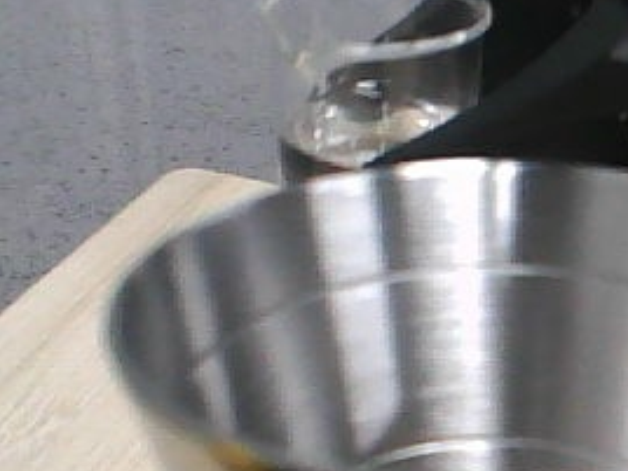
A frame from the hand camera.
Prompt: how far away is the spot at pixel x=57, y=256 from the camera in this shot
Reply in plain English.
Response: The camera is 337 millimetres from the spot at pixel x=57, y=256.

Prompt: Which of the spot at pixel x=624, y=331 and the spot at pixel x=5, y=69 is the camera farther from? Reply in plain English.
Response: The farther one is the spot at pixel x=5, y=69.

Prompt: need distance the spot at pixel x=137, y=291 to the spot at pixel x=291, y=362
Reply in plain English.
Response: Estimated: 20 millimetres.

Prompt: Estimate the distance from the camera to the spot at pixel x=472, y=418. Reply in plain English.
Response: The spot at pixel x=472, y=418 sits about 107 millimetres away.

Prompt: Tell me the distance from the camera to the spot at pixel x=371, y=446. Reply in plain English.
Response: 108 millimetres.

